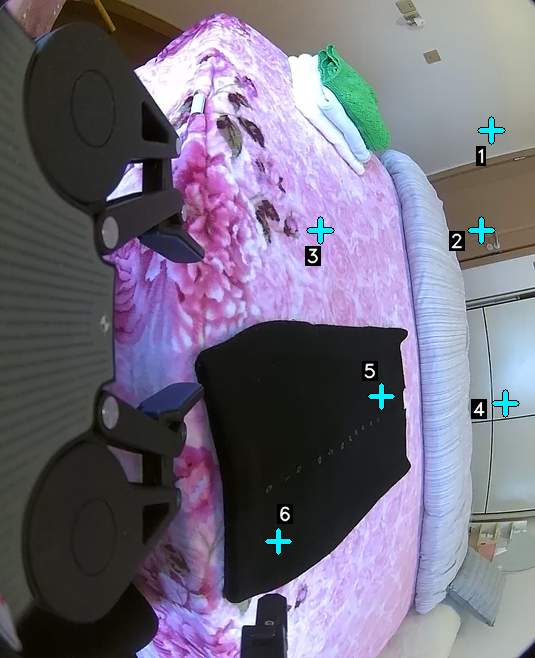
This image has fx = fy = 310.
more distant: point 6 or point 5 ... point 5
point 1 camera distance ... 1556 mm
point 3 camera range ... 574 mm
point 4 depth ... 1766 mm
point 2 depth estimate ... 1962 mm
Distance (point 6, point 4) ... 2281 mm
